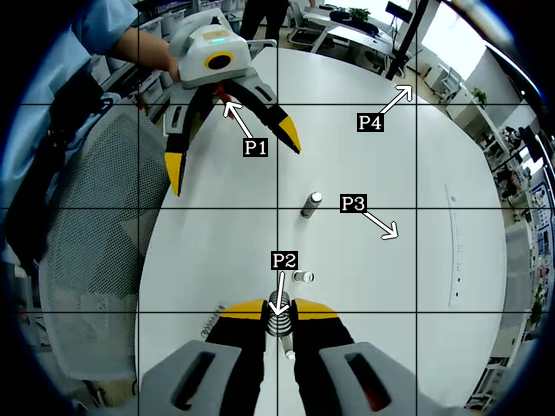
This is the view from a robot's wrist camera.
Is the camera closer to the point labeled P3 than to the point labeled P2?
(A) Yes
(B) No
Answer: (B) No
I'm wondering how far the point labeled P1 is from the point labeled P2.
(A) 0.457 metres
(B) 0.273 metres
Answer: (B) 0.273 metres
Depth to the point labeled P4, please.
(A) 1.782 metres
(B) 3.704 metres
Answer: (A) 1.782 metres
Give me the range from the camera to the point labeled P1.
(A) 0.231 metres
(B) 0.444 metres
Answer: (A) 0.231 metres
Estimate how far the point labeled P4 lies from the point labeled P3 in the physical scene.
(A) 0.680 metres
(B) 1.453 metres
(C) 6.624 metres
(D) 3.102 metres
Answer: (D) 3.102 metres
